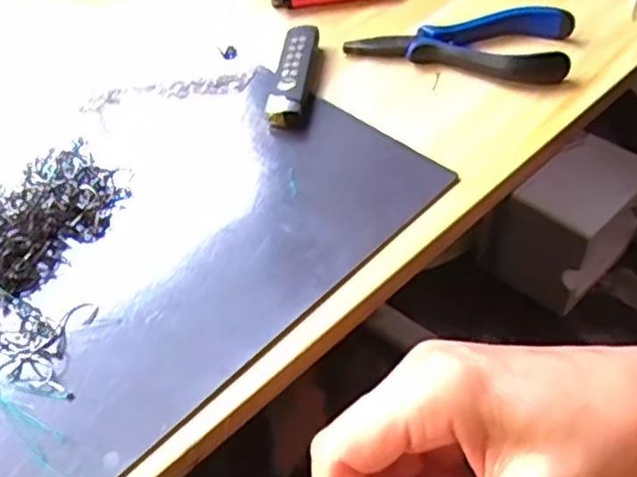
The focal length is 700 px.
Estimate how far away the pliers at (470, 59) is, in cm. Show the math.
Opposite edges: (345, 53), (566, 55)
Real size across the line of sight ≈ 12.6 cm
Size in pixels = √((566 − 345)² + (55 − 53)²) = 221 px
Distance = focal length × real size / size in pixels = 700 × 12.6 / 221 = 39.9 cm
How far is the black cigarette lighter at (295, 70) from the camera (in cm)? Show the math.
Opposite edges: (310, 25), (279, 128)
Real size across the line of sight ≈ 6.0 cm
Size in pixels = √((310 − 279)² + (128 − 25)²) = 108 px
Distance = focal length × real size / size in pixels = 700 × 6.0 / 108 = 38.9 cm
